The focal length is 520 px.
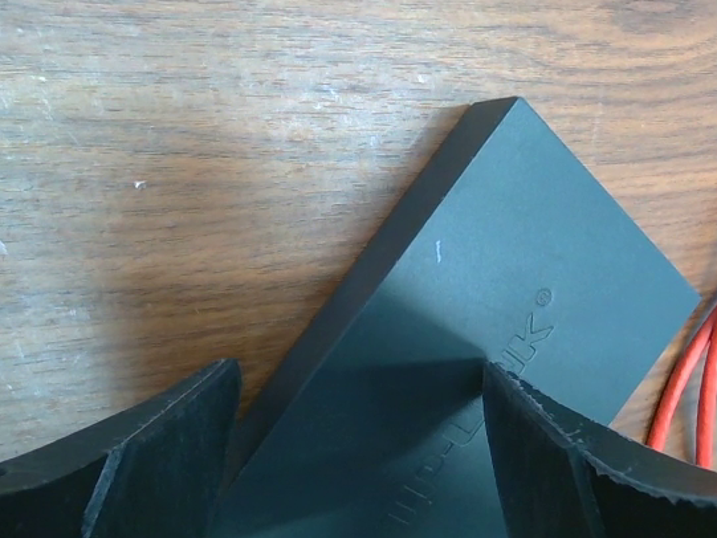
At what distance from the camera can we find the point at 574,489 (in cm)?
7.6

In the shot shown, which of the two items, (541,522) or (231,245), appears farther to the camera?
(231,245)

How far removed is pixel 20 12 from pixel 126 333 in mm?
79

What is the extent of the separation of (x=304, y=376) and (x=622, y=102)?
0.453 ft

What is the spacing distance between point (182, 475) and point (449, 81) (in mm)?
125

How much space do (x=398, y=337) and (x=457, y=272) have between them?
0.02 m

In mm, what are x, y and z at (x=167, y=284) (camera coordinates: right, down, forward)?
(-52, 4, 143)

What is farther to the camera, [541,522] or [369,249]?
[369,249]

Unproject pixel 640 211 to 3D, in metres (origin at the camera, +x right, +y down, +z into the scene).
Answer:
(0.103, -0.021, 0.183)

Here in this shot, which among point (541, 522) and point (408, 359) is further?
point (408, 359)

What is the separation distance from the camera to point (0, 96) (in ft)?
0.41

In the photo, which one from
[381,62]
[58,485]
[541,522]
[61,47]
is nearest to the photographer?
[58,485]

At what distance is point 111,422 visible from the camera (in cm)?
9.9

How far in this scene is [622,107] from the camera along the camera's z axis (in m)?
0.17

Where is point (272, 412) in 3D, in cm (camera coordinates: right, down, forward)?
(-2.3, 3.9, 14.1)

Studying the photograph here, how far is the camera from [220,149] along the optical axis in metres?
0.14

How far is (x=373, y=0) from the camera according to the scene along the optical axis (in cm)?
14.2

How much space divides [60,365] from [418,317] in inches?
3.78

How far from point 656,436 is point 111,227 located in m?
0.21

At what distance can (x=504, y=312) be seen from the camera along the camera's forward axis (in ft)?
0.48

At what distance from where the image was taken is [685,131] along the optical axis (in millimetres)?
181

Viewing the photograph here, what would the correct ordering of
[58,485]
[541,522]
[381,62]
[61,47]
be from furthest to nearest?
[381,62], [61,47], [541,522], [58,485]

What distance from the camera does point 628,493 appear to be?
0.06 meters
